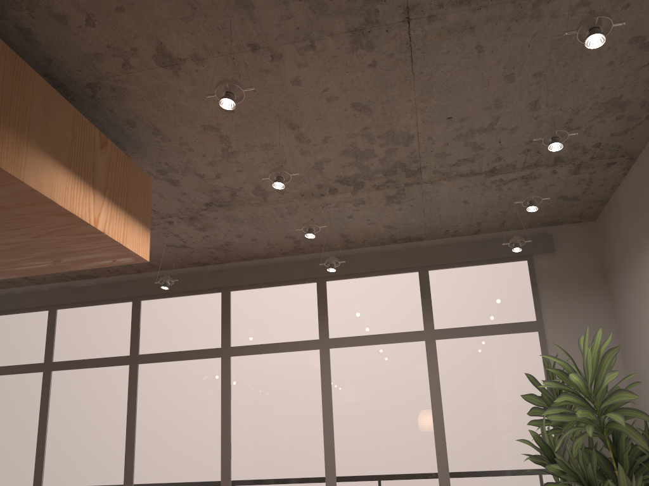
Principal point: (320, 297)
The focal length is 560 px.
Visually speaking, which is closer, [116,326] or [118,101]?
[118,101]

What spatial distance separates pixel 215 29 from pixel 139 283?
3.82 meters

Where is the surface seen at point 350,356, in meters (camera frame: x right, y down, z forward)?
(0.29, 0.57, 5.40)

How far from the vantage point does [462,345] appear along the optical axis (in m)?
5.21

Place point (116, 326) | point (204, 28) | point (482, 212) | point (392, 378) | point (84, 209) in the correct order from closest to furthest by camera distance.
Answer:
point (204, 28)
point (84, 209)
point (482, 212)
point (392, 378)
point (116, 326)

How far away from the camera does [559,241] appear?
5277 mm

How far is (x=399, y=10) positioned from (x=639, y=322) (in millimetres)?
3182

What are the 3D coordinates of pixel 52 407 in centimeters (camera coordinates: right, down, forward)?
(-284, 117, 592)

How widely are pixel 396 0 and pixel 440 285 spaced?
10.5 feet

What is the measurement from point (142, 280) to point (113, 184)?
2.98 m

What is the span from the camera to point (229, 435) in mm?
5444

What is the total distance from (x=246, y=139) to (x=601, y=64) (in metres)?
2.12

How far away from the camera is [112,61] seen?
2871 mm

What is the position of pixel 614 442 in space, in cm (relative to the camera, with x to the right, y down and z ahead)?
(199, 99, 379)

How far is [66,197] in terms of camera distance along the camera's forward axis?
9.03ft

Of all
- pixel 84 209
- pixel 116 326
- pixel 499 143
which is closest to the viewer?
pixel 84 209

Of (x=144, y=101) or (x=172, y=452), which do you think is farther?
(x=172, y=452)

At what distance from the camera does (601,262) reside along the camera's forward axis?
16.9 ft

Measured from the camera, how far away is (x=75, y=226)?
2.95 metres

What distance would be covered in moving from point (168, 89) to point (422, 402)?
344 centimetres

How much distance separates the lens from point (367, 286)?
5.54 meters

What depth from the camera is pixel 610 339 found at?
344 centimetres

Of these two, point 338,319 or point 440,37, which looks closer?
point 440,37
